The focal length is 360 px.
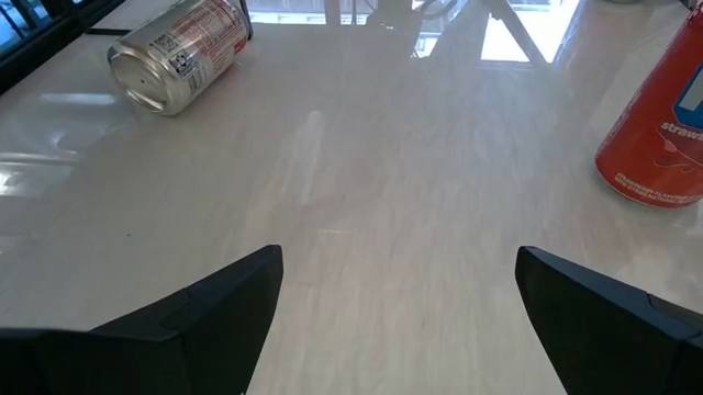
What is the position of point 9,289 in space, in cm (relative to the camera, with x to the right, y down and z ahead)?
(-20.5, 5.2, 20.9)

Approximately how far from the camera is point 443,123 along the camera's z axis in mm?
300

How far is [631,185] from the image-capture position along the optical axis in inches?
9.16

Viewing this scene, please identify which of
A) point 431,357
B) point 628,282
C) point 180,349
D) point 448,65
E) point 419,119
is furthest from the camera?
point 448,65

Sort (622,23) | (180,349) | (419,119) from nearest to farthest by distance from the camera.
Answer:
(180,349) → (419,119) → (622,23)

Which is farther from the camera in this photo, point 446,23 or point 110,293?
point 446,23

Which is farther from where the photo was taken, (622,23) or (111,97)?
(622,23)

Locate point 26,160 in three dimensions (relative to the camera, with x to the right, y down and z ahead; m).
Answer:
(-0.259, -0.032, 0.278)

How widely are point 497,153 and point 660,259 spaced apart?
12.2 centimetres

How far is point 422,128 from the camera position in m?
0.296

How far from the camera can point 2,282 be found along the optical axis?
0.694 ft

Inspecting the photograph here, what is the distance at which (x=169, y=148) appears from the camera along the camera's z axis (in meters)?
0.286

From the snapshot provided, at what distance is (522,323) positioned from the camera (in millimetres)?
192

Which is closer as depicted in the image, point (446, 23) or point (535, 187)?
point (535, 187)

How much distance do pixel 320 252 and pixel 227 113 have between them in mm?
169

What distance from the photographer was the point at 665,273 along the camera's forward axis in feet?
0.686

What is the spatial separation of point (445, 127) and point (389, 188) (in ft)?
0.274

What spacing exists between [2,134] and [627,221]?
0.490 meters

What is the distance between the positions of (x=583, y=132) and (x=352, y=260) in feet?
0.736

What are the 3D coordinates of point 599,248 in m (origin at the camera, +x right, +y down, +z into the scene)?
(0.153, 0.030, 0.221)

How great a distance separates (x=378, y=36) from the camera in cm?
39.9

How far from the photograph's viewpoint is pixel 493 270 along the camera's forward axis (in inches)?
8.36

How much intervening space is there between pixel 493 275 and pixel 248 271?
167 mm
